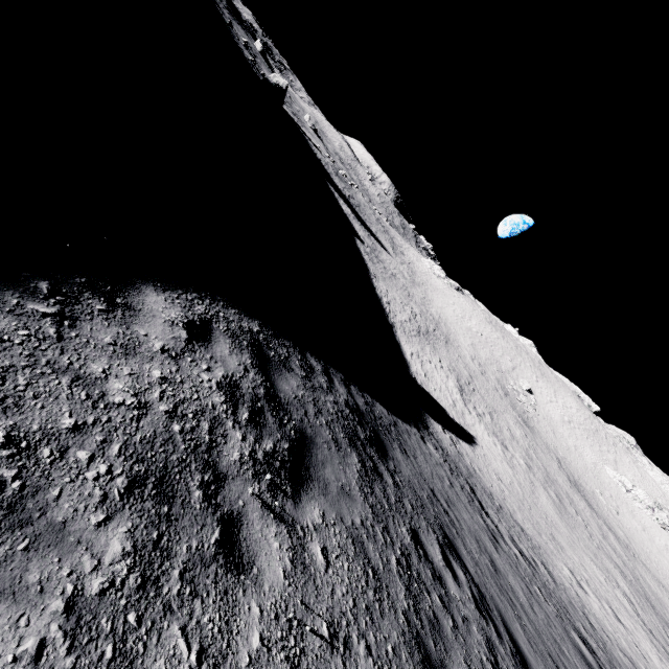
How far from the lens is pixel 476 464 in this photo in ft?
83.4

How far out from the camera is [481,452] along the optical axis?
97.2ft

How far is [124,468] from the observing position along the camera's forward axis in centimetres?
217

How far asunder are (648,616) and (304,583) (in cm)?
3952

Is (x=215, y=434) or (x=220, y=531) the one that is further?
(x=215, y=434)

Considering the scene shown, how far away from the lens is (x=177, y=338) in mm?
3521

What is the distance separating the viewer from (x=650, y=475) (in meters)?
64.3

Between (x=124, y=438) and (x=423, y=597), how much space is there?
13.9ft

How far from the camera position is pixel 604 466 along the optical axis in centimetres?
5731

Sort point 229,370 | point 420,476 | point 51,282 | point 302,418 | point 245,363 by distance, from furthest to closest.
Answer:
point 420,476, point 302,418, point 245,363, point 229,370, point 51,282

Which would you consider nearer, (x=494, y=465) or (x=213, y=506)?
(x=213, y=506)

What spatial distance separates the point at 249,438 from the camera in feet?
11.2

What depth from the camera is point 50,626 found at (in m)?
1.46

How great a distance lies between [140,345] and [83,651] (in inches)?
82.7

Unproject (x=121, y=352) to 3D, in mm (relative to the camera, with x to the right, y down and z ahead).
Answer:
(-1762, 152, 2771)

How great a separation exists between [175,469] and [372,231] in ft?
239

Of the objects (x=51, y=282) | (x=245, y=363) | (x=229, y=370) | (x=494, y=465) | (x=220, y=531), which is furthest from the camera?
(x=494, y=465)

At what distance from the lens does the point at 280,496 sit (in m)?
3.23

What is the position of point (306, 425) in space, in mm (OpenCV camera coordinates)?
(-391, 1291, 4723)

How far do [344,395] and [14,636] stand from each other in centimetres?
665

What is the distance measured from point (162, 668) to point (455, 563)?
6.14m

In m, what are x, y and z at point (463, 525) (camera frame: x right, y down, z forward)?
(3.77, 5.57, 9.77)

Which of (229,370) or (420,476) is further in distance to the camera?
(420,476)
